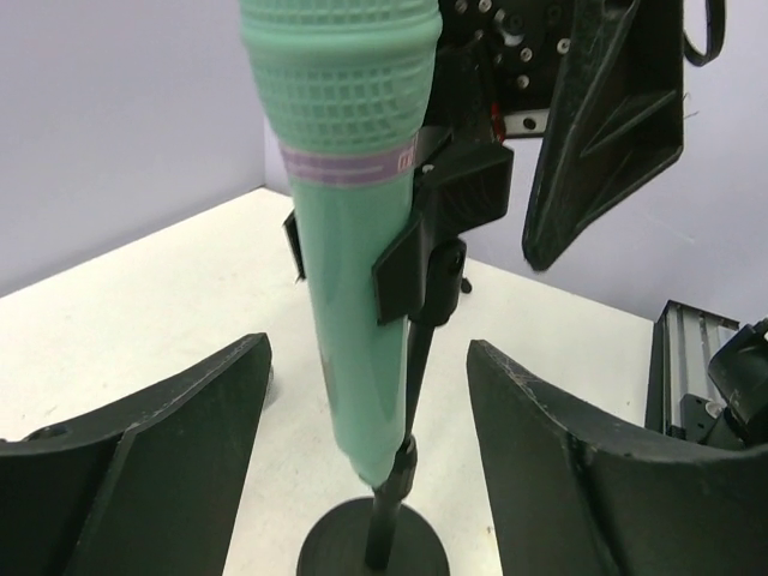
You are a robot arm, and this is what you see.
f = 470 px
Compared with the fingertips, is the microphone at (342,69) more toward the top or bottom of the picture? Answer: Top.
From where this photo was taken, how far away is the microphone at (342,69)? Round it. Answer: Roughly 4 in.
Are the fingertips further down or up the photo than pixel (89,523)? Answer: Up.
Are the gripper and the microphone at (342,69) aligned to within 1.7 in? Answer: Nope.
